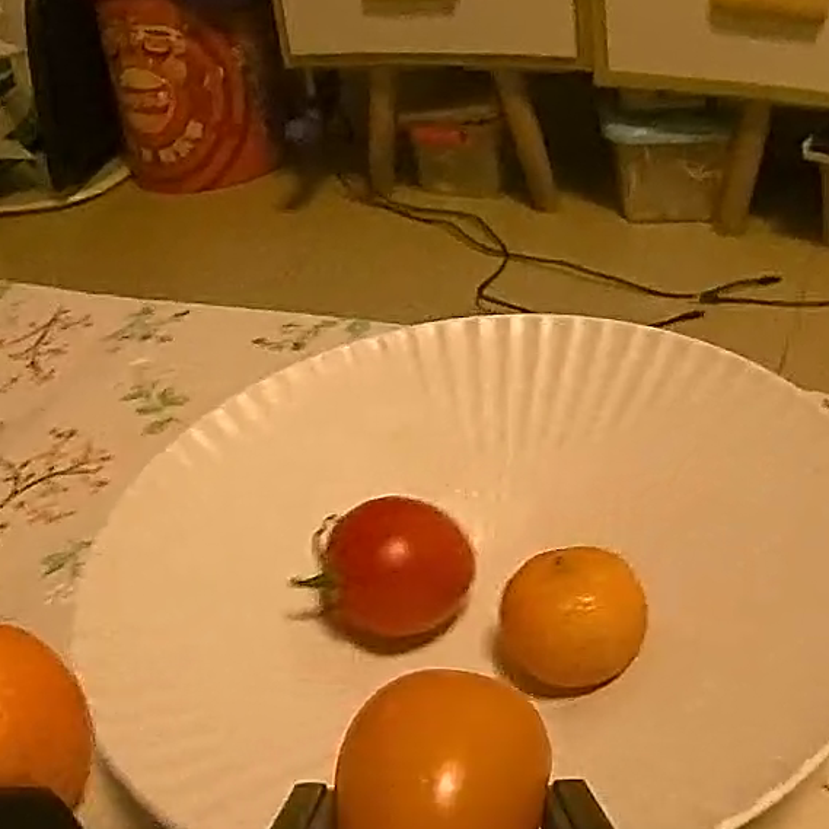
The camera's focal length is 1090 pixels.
Before the grasp: does the red tomato at <392, 563> fit within a 2.8 cm grip aperture?
No
Depth of the white plate from the viewer, in cm? A rough figure will do.
32
If I'm looking through this camera, how far away is the red tomato at <392, 563>, in cm? A rough figure will do.
28
What's the length of the vector from the red tomato at <392, 563> to the white plate at <668, 452>, in cm? A rough figure will do.
9
